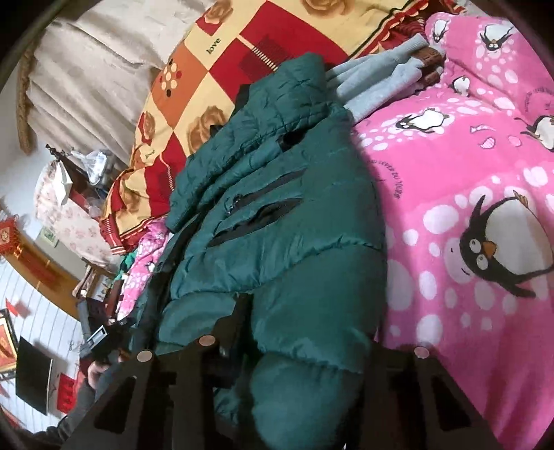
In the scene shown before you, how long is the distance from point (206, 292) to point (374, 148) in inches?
6.99

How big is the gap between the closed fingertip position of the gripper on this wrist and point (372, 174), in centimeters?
10.9

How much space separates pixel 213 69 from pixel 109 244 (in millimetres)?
840

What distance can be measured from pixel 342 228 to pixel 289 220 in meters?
0.038

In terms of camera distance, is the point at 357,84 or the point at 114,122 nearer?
the point at 357,84

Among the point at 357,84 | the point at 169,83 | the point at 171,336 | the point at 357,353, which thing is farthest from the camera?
the point at 169,83

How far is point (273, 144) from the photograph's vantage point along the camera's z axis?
24.4 centimetres

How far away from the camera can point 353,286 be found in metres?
0.079

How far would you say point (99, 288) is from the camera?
1.253 metres

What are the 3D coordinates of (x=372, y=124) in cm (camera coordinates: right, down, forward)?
(10.5, -13.6, 19.7)

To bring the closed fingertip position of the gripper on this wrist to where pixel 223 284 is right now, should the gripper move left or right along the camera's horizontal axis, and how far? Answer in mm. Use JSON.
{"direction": "left", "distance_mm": 36}

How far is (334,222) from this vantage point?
9.7 centimetres

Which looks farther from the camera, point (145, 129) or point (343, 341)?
point (145, 129)

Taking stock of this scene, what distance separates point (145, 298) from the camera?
244 millimetres

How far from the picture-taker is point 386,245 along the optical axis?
0.326ft

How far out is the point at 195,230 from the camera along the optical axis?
294mm

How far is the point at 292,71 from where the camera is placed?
29.2 centimetres

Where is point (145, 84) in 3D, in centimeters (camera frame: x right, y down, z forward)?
(-67.8, -81.5, 69.0)

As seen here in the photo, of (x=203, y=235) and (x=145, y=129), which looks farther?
(x=145, y=129)

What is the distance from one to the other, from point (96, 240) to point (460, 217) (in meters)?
2.037

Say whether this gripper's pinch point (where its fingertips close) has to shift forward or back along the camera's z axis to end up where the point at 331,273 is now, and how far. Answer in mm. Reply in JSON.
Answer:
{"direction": "back", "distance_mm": 43}

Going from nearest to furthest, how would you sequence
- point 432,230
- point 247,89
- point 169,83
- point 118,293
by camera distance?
point 432,230
point 247,89
point 169,83
point 118,293

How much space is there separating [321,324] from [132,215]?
2.932 ft

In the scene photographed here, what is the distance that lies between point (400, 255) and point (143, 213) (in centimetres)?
86.1

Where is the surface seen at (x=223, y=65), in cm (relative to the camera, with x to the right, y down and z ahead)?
(-14.7, -47.1, 39.8)

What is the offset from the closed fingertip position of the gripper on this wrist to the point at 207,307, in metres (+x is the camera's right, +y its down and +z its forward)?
(-0.048, 0.004, 0.002)

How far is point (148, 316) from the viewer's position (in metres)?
0.210
